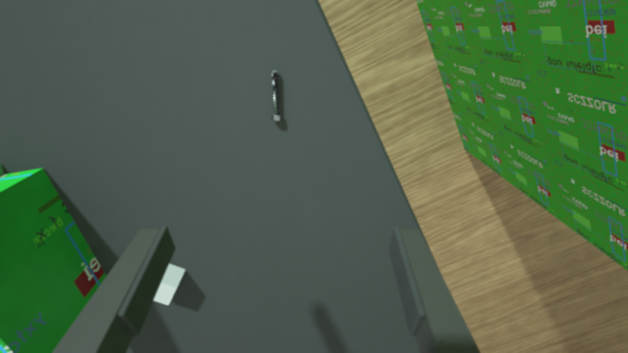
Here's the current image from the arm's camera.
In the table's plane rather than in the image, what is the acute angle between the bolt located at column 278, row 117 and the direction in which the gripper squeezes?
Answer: 89°
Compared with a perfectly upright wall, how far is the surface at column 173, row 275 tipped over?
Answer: 0°
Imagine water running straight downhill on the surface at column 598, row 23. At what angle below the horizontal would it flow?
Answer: 90°
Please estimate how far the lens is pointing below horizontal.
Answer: 64°
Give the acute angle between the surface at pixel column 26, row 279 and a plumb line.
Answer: 0°
